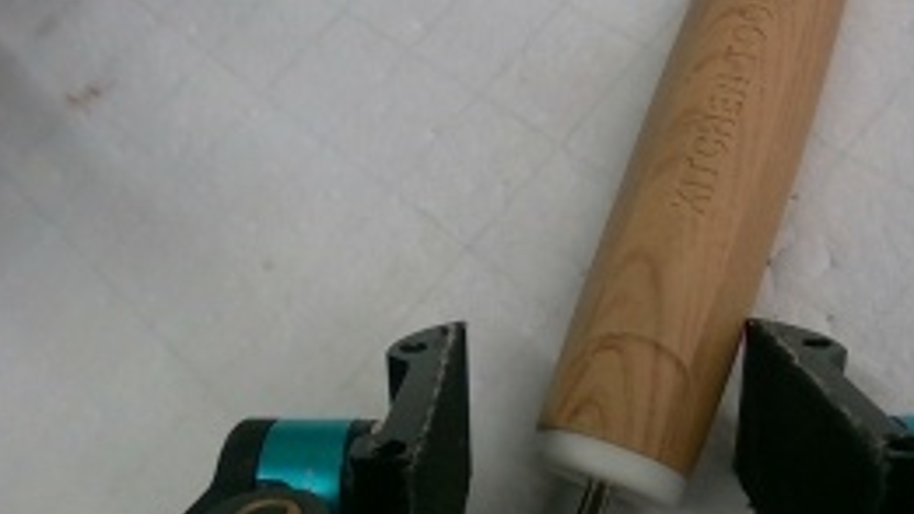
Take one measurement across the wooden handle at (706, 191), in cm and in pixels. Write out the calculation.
Physical size: about 2.3 cm
Opposite edges: (626, 164), (779, 216)
Apparent size = sqrt((779 - 626)^2 + (216 - 164)^2) = 162 px
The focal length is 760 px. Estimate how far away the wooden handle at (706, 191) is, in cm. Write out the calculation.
Distance = focal length * physical size / apparent size = 760 * 2.3 / 162 = 10.8 cm
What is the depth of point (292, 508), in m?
0.068
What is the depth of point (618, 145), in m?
0.128
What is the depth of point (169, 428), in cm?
13.2
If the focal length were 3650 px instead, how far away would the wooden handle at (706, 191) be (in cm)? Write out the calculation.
Distance = focal length * physical size / apparent size = 3650 * 2.3 / 162 = 51.8 cm
